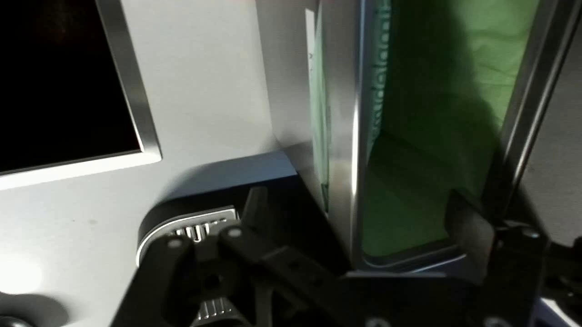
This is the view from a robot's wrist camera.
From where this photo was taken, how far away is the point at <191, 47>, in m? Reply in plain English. The point at <191, 47> is at a depth of 0.323 meters.
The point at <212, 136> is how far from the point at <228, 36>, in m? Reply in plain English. The distance from the point at <228, 36> to the point at <212, 136> is 0.111 meters.
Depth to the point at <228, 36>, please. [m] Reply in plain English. Along the camera's viewing axis, the point at <228, 36> is 0.329 meters out.
